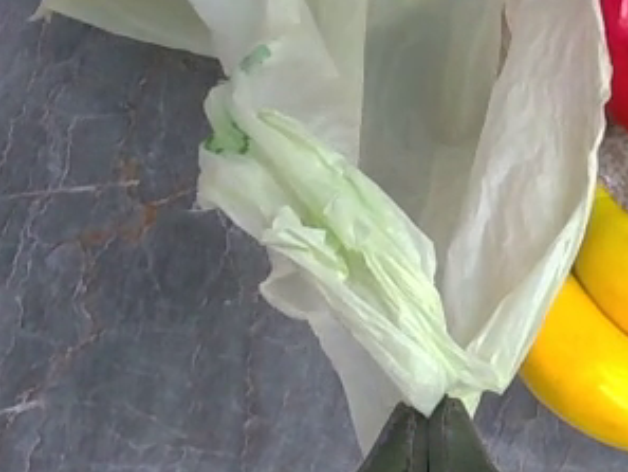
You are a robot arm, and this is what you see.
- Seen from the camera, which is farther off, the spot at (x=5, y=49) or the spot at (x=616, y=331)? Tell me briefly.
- My answer is the spot at (x=5, y=49).
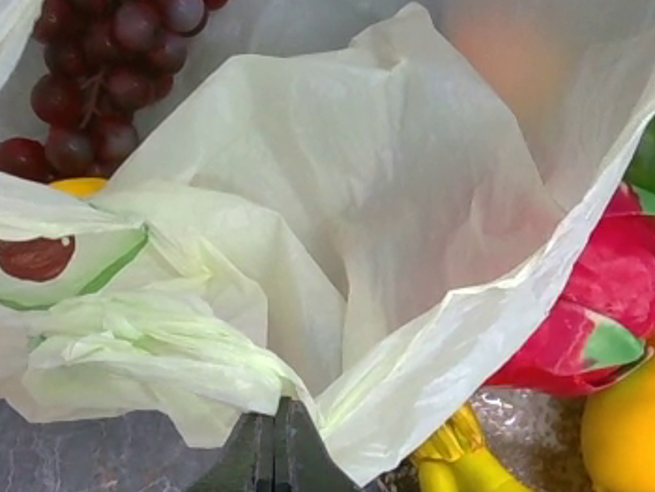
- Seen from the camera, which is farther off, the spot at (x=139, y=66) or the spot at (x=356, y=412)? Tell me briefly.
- My answer is the spot at (x=139, y=66).
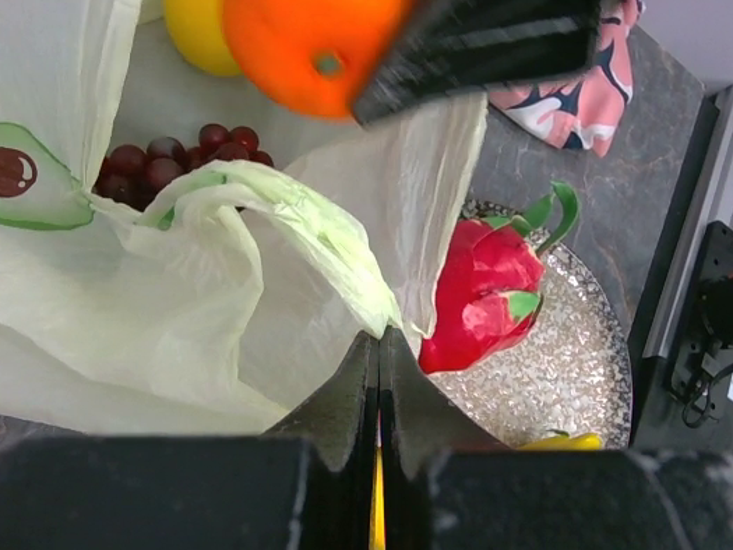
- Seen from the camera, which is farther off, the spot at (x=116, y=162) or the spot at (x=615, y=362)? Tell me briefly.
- My answer is the spot at (x=615, y=362).
